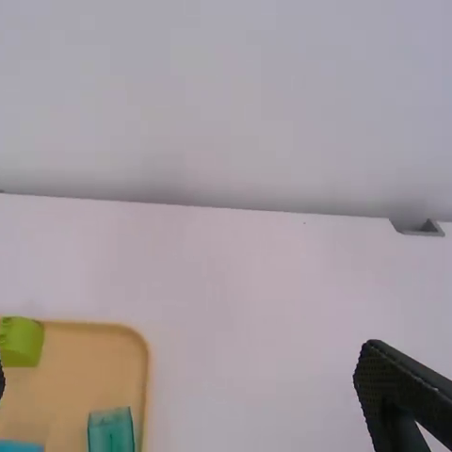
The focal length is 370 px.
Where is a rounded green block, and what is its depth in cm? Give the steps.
Location: (19, 340)
Edges: (20, 316), (20, 366)
Apparent span = 366 - 316 = 50 px
Real span ≈ 4.2 cm
Depth = focal length * real span / apparent span = 370 * 4.2 / 50 = 31.1 cm
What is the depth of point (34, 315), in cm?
35.8
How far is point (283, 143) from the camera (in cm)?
45.8
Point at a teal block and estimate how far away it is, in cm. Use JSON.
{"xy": [112, 430], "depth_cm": 27.6}
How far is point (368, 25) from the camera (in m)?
0.365
